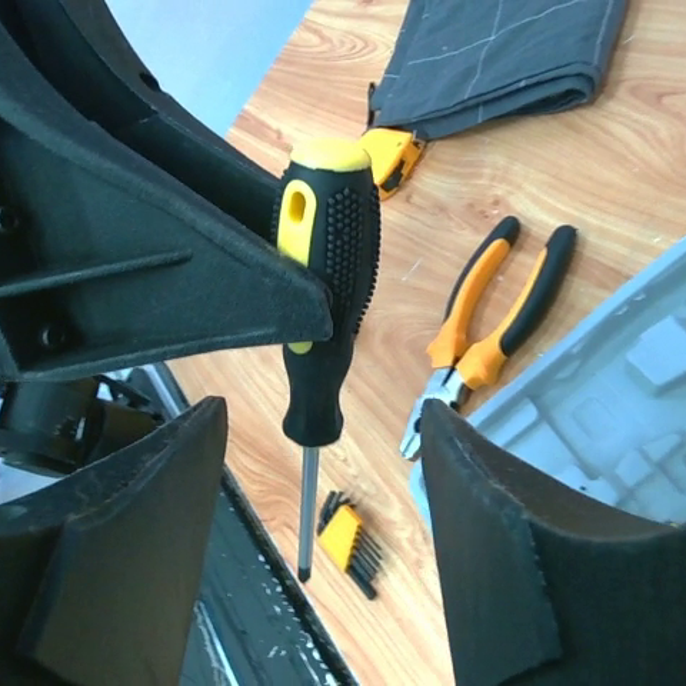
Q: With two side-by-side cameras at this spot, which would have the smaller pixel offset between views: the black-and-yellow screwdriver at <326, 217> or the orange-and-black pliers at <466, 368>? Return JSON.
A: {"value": "the orange-and-black pliers"}
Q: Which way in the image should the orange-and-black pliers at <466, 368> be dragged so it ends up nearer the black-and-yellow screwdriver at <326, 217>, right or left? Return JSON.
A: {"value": "left"}
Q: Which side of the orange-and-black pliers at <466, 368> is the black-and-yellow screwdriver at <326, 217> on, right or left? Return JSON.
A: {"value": "left"}
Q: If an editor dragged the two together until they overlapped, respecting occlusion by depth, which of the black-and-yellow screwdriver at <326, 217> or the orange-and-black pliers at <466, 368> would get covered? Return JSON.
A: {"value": "the orange-and-black pliers"}
